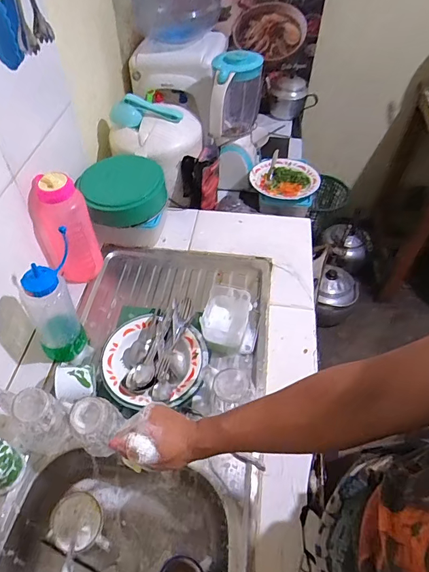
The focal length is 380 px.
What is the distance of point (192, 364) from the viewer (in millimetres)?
762

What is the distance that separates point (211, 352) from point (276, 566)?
363mm

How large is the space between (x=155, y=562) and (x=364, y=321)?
1.530 meters

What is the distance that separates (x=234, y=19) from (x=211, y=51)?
1.191ft

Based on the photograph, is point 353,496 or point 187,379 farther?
point 187,379

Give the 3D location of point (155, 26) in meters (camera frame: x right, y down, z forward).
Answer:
(-0.185, -0.785, 1.140)

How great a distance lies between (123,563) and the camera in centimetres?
67.0

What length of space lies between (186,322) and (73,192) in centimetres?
35.9

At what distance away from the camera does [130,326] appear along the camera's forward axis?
2.647 ft

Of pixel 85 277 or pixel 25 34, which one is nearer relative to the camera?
pixel 25 34

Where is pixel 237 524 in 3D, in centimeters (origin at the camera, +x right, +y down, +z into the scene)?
(3.2, 38.3, 62.8)

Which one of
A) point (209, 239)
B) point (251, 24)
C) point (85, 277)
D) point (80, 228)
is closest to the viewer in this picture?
point (80, 228)

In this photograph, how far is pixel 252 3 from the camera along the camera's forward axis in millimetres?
1511

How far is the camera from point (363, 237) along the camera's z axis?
1.959 meters

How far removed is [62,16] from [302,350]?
955 mm

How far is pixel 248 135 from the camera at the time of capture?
1185mm

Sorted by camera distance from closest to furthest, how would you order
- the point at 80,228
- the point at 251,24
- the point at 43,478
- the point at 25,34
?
the point at 25,34 → the point at 43,478 → the point at 80,228 → the point at 251,24

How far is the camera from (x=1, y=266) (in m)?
0.699

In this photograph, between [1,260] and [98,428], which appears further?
[1,260]

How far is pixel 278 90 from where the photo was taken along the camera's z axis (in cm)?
151.5

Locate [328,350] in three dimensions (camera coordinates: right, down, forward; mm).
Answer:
(486, 283, 1766)

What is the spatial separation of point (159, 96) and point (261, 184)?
17.60 inches

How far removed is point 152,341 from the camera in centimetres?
78.8
